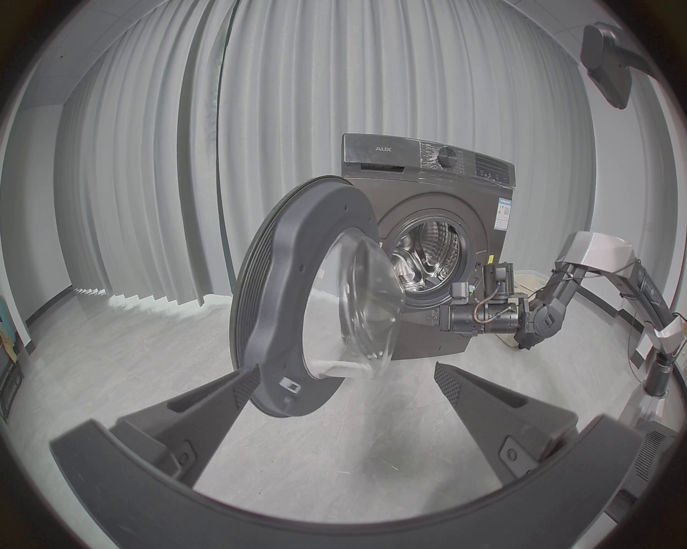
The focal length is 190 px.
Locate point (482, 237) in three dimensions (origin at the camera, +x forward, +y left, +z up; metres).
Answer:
(0.533, -0.472, 0.125)

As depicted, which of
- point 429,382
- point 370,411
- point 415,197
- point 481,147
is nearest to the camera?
point 415,197

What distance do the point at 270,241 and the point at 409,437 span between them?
26.75 inches

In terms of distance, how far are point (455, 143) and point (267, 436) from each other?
5.386 feet

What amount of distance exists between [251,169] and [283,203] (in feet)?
3.050

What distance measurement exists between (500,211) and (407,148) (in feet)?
1.256

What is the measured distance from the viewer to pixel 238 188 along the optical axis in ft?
3.006

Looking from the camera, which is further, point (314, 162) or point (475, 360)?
point (314, 162)

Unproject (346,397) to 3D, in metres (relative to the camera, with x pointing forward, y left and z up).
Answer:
(0.607, -0.013, -0.452)

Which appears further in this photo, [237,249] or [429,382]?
[237,249]

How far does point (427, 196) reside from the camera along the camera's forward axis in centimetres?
48.7

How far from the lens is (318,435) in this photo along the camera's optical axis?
1.549 ft

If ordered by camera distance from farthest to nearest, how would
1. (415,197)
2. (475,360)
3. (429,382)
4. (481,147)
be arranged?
(481,147) → (475,360) → (429,382) → (415,197)

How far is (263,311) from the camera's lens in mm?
196

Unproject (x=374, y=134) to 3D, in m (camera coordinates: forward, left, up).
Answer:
(0.424, -0.084, 0.373)

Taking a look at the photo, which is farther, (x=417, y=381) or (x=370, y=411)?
(x=417, y=381)

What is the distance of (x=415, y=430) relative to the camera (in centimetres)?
47.2

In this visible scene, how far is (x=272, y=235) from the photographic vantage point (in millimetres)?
203

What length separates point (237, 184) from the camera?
90.7cm

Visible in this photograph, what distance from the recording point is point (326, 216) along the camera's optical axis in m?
0.244

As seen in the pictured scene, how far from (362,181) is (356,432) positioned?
2.484 feet

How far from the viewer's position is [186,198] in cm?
83.0

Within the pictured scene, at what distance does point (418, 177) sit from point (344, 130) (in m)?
0.672
